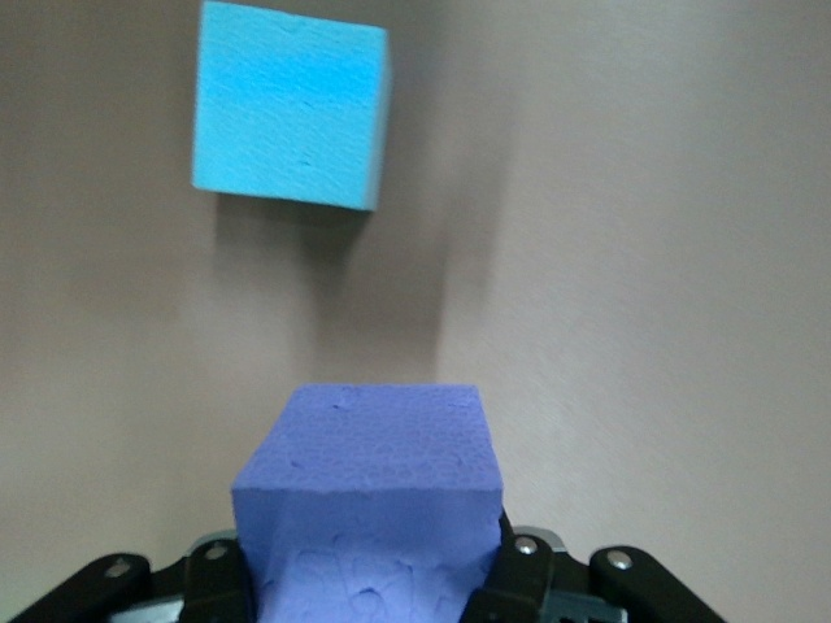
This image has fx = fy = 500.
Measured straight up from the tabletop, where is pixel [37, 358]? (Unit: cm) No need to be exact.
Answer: 0
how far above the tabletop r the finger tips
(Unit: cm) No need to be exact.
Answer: 8
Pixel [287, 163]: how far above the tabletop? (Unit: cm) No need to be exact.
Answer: 6
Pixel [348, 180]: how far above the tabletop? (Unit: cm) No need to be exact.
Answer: 6
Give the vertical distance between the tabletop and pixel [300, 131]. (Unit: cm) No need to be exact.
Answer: 6
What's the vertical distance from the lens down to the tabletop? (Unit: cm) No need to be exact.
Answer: 23
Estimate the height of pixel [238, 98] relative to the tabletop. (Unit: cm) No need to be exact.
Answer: 6
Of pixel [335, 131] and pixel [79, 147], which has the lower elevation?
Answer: pixel [79, 147]
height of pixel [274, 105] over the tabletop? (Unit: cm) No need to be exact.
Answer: 6
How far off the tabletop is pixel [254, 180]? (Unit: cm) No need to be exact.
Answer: 6
